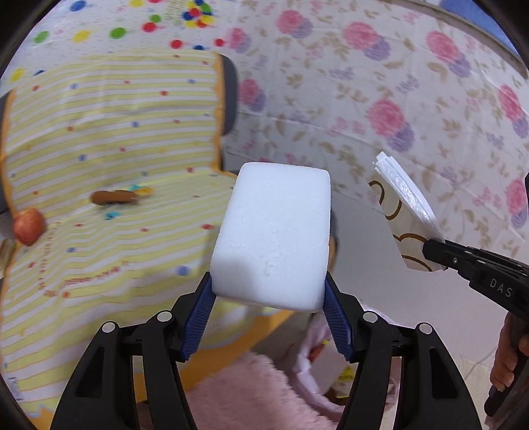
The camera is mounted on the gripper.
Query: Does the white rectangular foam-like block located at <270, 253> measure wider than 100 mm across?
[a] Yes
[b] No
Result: [b]
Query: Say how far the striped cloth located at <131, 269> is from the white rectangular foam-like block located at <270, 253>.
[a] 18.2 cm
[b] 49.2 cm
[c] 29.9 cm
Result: [a]
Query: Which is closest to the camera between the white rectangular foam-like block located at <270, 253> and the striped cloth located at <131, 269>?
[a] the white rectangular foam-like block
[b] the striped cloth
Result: [a]
